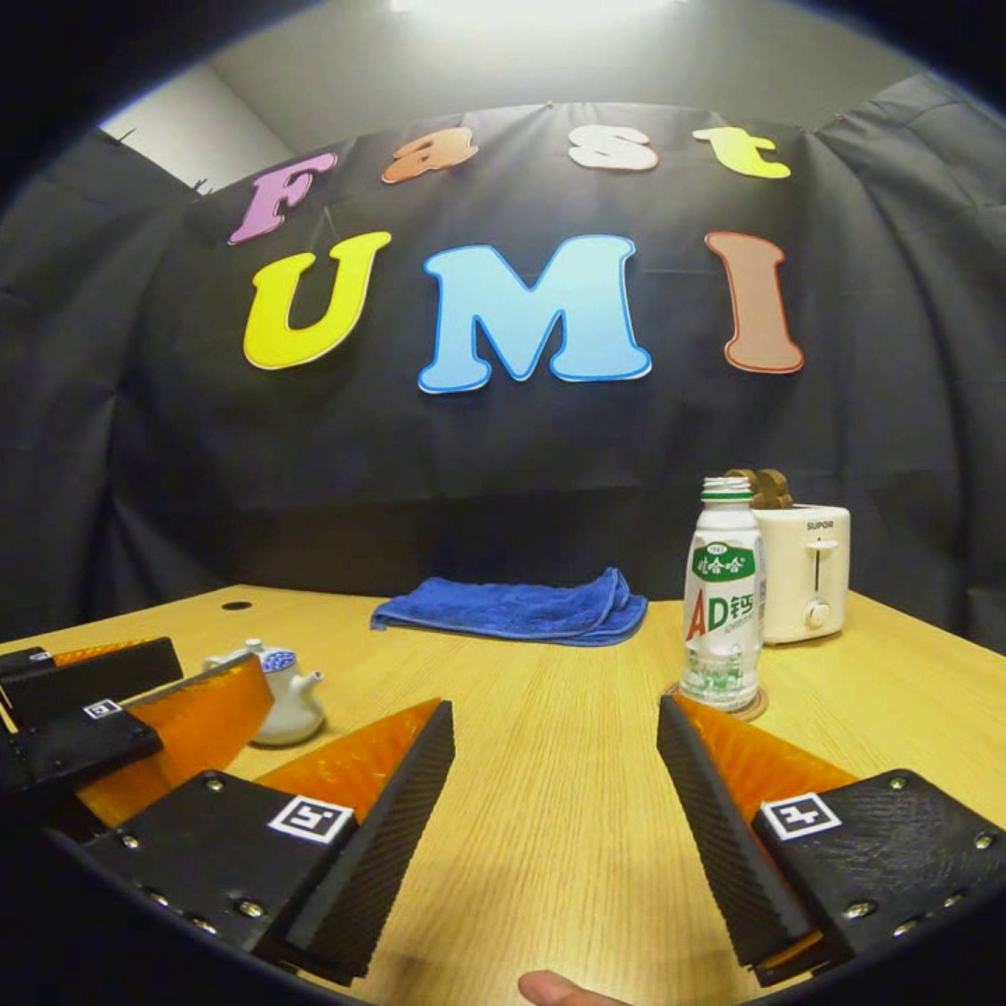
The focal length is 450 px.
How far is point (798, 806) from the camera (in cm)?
6.3
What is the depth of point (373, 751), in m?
0.103
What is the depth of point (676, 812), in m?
0.190
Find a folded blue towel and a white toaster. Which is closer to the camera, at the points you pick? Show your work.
Folded blue towel: at (512, 612), depth ≈ 53.3 cm
White toaster: at (808, 570), depth ≈ 40.4 cm
Compare the depths: 40.4 < 53.3
Answer: white toaster
